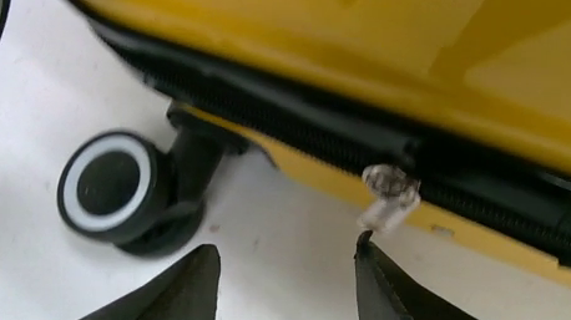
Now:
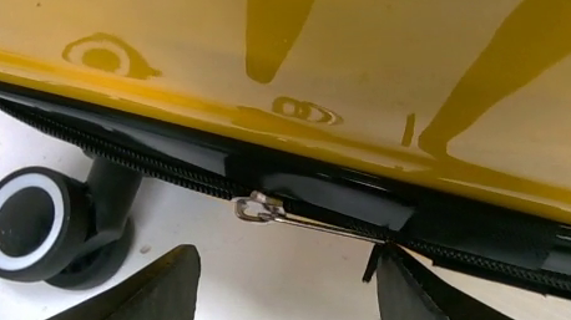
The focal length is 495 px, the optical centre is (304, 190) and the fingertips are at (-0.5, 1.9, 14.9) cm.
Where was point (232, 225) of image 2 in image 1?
[294, 214]
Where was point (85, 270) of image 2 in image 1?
[155, 240]
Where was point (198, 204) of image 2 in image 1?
[265, 191]
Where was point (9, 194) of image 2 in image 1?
[96, 154]
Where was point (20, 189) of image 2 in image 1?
[107, 151]
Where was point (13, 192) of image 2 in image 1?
[100, 152]
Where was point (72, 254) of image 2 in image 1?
[152, 220]
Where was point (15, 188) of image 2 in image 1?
[103, 149]
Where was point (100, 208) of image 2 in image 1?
[182, 178]
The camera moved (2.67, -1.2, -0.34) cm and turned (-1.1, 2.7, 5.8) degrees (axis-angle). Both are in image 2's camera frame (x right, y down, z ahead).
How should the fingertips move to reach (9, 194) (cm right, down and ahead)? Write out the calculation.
Match in image 1: (96, 154)
Lens distortion: small
With the camera's turn undone = (96, 154) rotated by (1.1, -2.7, -5.8) degrees = (65, 166)
Shift in x = 65 - 9 = 56 px
Pixels from centre = 65 - 304 = -239 px
Depth = (focal length * move right - pixels from centre * move ahead) / shift = (495 * 2.67 - (-239) * (-0.34)) / 56 = (1321.65 - 81.26) / 56 = 1240.39 / 56 = 22.1 cm
Right of the camera = (x - centre x) * depth / focal length = (9 - 304) * 22.1 / 495 = -13.2 cm
Down from the camera = (y - centre y) * depth / focal length = (194 - 190) * 22.1 / 495 = 0.2 cm
From the fingertips = (right, down, depth) - fingertips = (-13.2, 0.2, 22.1) - (-0.5, 1.9, 14.9) = (-12.7, -1.7, 7.2) cm
Would closing now pinch that exact spot? no
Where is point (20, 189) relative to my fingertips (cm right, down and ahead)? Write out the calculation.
Match in image 1: (107, 151)
Lens distortion: small
With the camera's turn undone = (107, 151) rotated by (1.1, -2.7, -5.8) degrees = (76, 162)
Shift in x = 76 - 20 = 56 px
Pixels from centre = 76 - 304 = -228 px
Depth = (focal length * move right - pixels from centre * move ahead) / shift = (495 * 2.67 - (-228) * (-0.34)) / 56 = (1321.65 - 77.52) / 56 = 1244.13 / 56 = 22.2 cm
Right of the camera = (x - centre x) * depth / focal length = (20 - 304) * 22.2 / 495 = -12.7 cm
Down from the camera = (y - centre y) * depth / focal length = (189 - 190) * 22.2 / 495 = 0.0 cm
From the fingertips = (right, down, depth) - fingertips = (-12.7, 0.0, 22.2) - (-0.5, 1.9, 14.9) = (-12.2, -1.9, 7.3) cm
Would closing now pinch that exact spot? no
